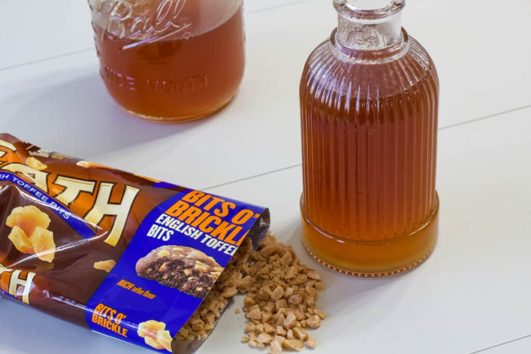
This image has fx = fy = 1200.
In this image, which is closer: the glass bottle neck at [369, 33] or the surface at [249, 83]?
glass bottle neck at [369, 33]
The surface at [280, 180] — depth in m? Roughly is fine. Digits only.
0.72
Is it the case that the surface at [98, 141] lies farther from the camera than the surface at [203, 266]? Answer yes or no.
Yes
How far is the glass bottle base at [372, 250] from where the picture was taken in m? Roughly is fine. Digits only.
0.64
